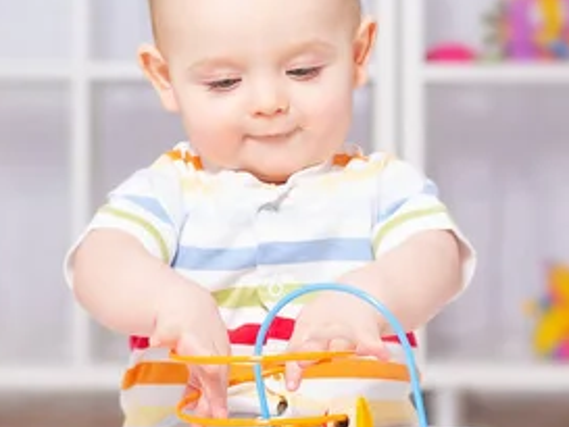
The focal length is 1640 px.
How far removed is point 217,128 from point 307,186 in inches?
3.4

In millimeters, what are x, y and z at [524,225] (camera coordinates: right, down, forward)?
(371, 20, 2556)

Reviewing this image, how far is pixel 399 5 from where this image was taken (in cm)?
229

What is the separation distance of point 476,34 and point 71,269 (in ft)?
5.03

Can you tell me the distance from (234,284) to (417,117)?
1056 mm

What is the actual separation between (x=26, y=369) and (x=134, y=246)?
1.13 m

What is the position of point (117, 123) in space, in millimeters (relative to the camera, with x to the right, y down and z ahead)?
(-258, -139, 2545)

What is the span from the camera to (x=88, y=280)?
1.08m

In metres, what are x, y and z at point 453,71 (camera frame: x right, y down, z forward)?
(0.22, -0.19, 2.20)

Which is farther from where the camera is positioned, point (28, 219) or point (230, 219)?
point (28, 219)

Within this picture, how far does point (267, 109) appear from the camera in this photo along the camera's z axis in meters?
1.10

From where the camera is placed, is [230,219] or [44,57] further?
[44,57]

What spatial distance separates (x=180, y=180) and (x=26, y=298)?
141cm

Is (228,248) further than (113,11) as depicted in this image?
No

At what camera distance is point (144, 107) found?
254cm

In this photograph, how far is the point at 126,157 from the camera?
8.33 feet

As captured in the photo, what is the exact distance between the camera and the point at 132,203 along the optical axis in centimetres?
115

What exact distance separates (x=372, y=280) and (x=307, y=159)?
13 cm

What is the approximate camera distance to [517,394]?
254 centimetres

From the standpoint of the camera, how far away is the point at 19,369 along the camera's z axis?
2181 mm

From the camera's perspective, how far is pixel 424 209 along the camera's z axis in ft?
3.73
